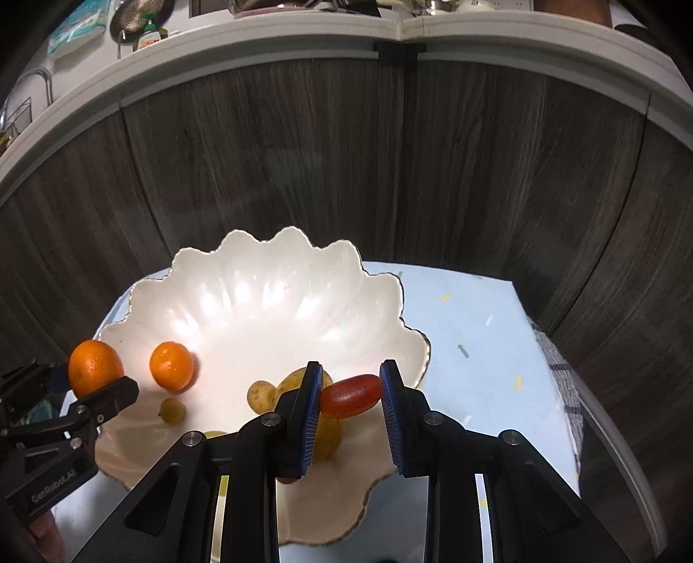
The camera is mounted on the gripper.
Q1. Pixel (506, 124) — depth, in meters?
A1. 0.226 m

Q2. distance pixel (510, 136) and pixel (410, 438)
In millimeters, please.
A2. 332 mm

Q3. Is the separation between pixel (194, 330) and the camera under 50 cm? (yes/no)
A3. yes

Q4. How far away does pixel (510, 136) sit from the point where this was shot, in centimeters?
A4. 23.1 cm

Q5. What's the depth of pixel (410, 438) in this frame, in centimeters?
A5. 6.8 cm

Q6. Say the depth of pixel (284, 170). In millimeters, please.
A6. 381 mm

